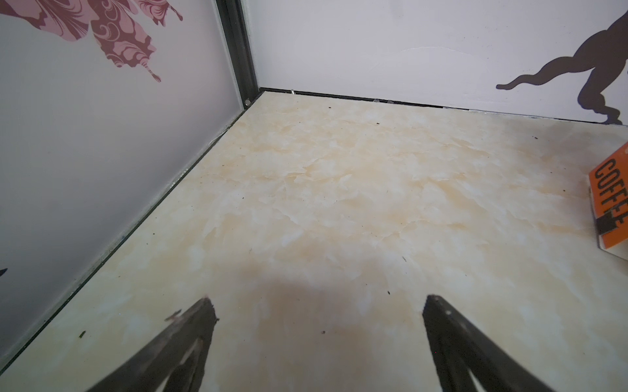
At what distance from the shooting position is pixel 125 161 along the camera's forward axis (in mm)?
262

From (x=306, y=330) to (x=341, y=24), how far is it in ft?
1.369

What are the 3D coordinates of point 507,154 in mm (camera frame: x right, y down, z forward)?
(248, -39, 287)

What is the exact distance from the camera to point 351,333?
0.513 ft

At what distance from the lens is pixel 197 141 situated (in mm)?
357

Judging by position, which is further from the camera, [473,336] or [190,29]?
[190,29]

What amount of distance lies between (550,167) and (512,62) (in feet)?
0.609

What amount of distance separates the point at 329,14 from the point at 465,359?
439mm

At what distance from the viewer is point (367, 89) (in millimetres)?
426

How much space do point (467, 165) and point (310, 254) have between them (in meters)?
0.223

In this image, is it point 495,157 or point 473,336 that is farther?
point 495,157

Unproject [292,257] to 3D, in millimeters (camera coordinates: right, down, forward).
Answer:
(-23, 59, 197)

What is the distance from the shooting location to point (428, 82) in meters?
0.394

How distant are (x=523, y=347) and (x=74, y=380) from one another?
297 mm

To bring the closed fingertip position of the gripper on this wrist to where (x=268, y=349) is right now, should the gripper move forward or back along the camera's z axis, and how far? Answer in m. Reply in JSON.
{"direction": "forward", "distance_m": 0.057}

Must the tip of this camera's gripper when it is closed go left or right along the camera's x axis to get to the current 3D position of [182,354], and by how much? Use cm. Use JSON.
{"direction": "left", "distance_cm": 4.6}

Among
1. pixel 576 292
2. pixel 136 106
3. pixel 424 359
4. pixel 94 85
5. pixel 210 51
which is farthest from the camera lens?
pixel 210 51

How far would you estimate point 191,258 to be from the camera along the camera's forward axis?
19.7 cm

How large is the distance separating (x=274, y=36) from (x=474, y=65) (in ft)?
1.154

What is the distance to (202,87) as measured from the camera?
1.163 feet

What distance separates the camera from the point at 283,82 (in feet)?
1.495

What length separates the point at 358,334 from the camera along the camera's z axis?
0.156 meters

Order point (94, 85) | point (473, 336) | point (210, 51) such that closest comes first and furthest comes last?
1. point (473, 336)
2. point (94, 85)
3. point (210, 51)

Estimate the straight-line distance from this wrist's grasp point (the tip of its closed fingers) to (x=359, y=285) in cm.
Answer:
9.5

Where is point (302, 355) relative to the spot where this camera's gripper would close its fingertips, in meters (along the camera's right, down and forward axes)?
(-0.010, 0.056, 0.054)

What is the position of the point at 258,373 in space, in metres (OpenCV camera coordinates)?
(-0.039, 0.114, 0.143)

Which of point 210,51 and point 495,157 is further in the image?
point 210,51
